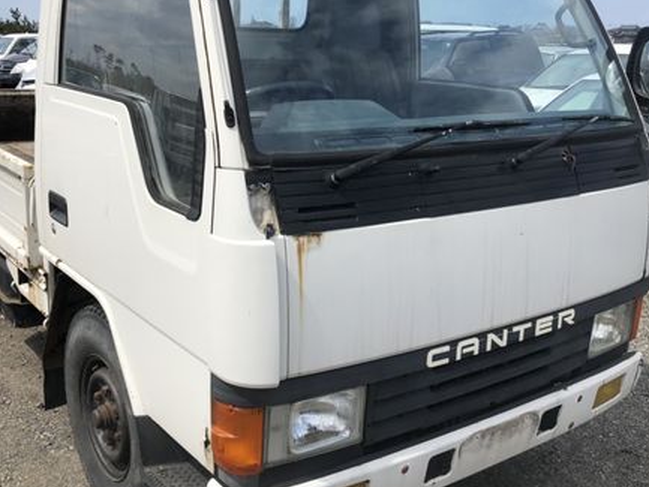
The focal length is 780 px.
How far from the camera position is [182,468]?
8.21 feet

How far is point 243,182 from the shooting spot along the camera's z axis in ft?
6.66

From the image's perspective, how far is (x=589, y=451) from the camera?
146 inches

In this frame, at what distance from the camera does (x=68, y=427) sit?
3.86 metres

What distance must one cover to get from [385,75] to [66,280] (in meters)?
1.52

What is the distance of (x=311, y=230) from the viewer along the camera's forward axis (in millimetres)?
2068

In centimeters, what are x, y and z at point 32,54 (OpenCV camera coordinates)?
(-767, -495, 2013)

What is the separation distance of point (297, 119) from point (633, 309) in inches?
63.5

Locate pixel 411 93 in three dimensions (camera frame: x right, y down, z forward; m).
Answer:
(0.29, -0.50, 2.61)

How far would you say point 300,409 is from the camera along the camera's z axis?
2.19 meters

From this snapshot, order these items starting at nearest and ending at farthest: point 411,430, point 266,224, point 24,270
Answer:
point 266,224 → point 411,430 → point 24,270

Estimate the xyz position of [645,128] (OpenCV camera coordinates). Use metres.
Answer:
(1.24, -0.45, 3.02)

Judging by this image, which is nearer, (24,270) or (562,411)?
(562,411)

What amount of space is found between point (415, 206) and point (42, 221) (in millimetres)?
1755

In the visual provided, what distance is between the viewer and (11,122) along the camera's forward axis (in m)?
6.17

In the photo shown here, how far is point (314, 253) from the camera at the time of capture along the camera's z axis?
2077mm

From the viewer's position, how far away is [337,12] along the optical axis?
252cm

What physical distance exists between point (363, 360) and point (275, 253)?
0.44 m

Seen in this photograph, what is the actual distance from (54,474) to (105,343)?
990 millimetres

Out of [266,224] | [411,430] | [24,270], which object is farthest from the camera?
[24,270]

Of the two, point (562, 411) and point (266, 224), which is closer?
point (266, 224)

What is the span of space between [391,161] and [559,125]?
0.84 metres

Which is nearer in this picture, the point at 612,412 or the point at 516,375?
the point at 516,375
